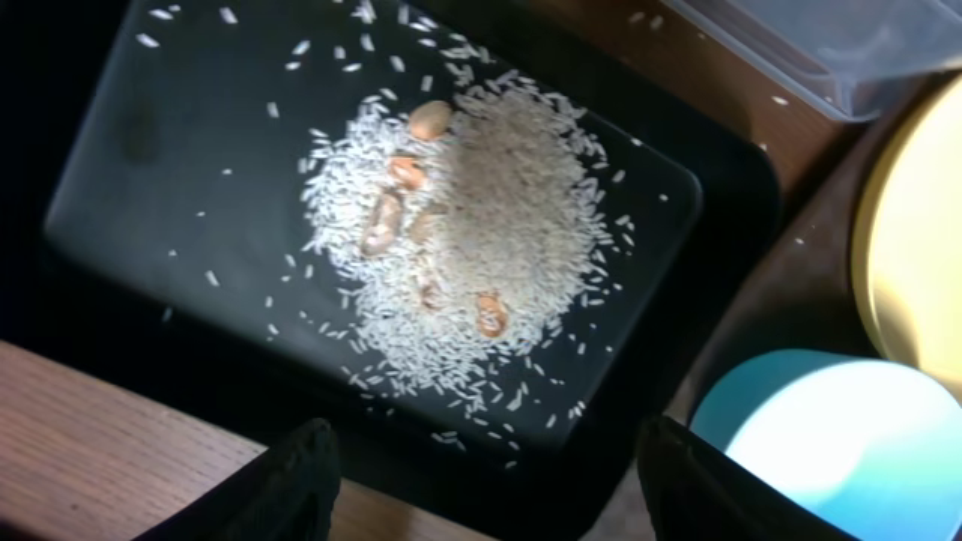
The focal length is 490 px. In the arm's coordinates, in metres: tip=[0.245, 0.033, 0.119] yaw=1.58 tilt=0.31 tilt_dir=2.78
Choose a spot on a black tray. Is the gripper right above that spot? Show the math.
Black tray: at (178, 125)
Where the gripper would land: (450, 299)
Error right in the picture ≈ -0.110 m
Error up in the picture ≈ 0.073 m
Picture right, in the arm's axes = (cos(yaw), sin(yaw)) = (cos(1.58), sin(1.58)) = (-0.009, 1.000)
Picture up, in the arm's axes = (-sin(yaw), cos(yaw)) = (-1.000, -0.009)
Move = error right × picture right + error up × picture up = -0.110 × (-0.009, 1.000) + 0.073 × (-1.000, -0.009) = (-0.072, -0.111) m
Goal = tip + move = (0.245, 0.033) + (-0.072, -0.111) = (0.173, -0.078) m
Distance to move = √((-0.072)² + (-0.111)²) = 0.132 m
Lined up (within 0.02 m)? 0.132 ≥ 0.02, so no
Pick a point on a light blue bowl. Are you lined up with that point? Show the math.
Light blue bowl: at (839, 426)
Where the gripper would land: (450, 299)
Error right in the picture ≈ 0.201 m
Error up in the picture ≈ -0.072 m
Picture right, in the arm's axes = (cos(yaw), sin(yaw)) = (cos(1.58), sin(1.58)) = (-0.009, 1.000)
Picture up, in the arm's axes = (-sin(yaw), cos(yaw)) = (-1.000, -0.009)
Move = error right × picture right + error up × picture up = 0.201 × (-0.009, 1.000) + (-0.072) × (-1.000, -0.009) = (0.070, 0.202) m
Goal = tip + move = (0.245, 0.033) + (0.070, 0.202) = (0.315, 0.235) m
Distance to move = √(0.070² + 0.202²) = 0.214 m
Lined up (within 0.02 m)? 0.214 ≥ 0.02, so no
